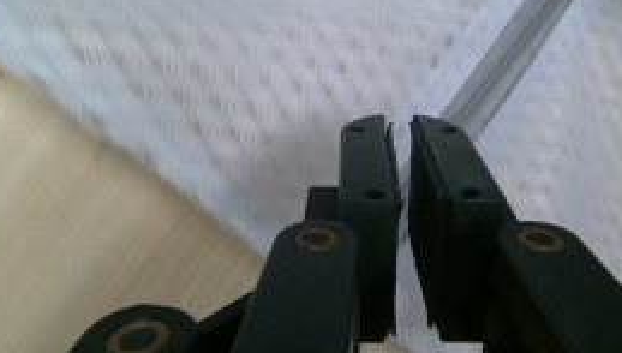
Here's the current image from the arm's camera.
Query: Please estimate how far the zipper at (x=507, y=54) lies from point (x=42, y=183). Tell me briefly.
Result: 11.7cm
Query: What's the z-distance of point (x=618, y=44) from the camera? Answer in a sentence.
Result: It's roughly 14.2cm from the lens.
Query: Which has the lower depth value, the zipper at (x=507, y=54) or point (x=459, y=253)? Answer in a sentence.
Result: Point (x=459, y=253) is nearer the lens.
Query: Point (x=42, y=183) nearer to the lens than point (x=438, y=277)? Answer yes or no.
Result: No.
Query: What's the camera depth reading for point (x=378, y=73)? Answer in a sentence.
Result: It's roughly 12.9cm from the lens.
